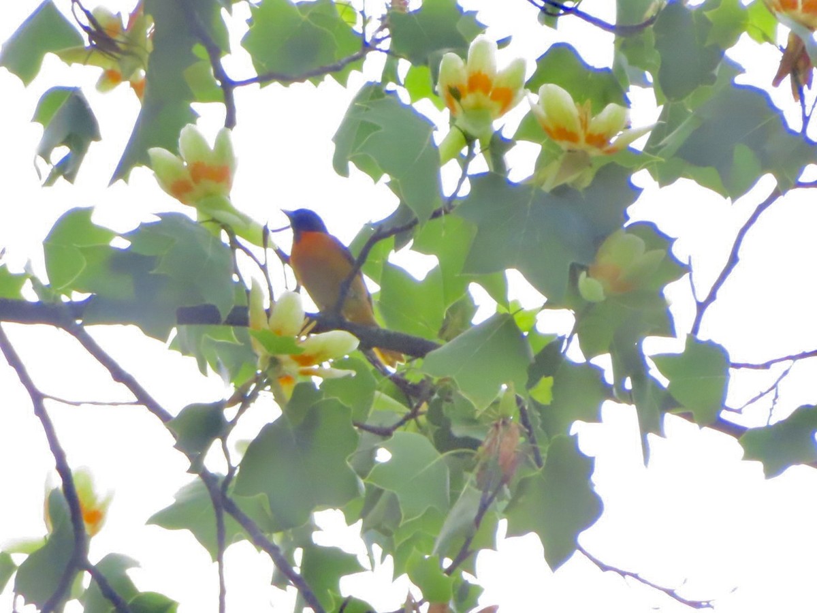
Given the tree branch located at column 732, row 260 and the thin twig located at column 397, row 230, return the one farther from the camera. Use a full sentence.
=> When the tree branch located at column 732, row 260 and the thin twig located at column 397, row 230 are compared by camera distance, the farther is the tree branch.
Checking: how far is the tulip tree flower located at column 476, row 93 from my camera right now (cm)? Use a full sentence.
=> Measured from the camera, the tulip tree flower located at column 476, row 93 is 105.1 cm away.
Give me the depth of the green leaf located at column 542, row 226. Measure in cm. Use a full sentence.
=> The green leaf located at column 542, row 226 appears at a camera distance of 101.3 cm.
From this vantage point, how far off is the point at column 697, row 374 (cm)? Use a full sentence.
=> The camera is separated from the point at column 697, row 374 by 107.5 cm.
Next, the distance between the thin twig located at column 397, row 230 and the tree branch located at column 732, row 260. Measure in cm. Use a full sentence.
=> The straight-line distance between the thin twig located at column 397, row 230 and the tree branch located at column 732, row 260 is 37.4 cm.
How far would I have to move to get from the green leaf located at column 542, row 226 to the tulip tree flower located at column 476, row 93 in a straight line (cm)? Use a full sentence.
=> The distance of the green leaf located at column 542, row 226 from the tulip tree flower located at column 476, row 93 is about 12.0 cm.
